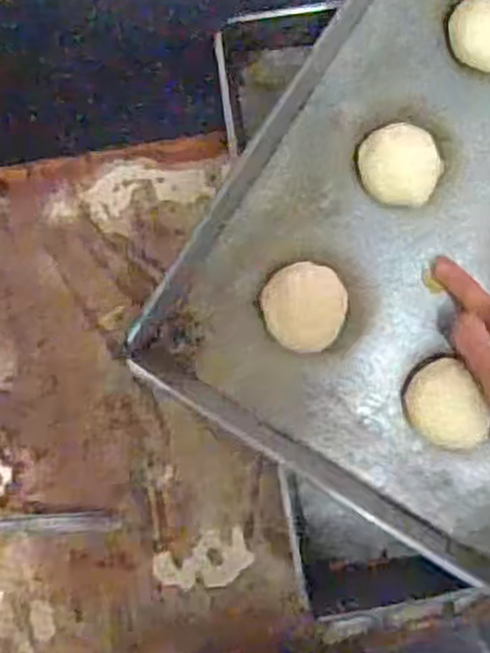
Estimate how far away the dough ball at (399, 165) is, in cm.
54.7
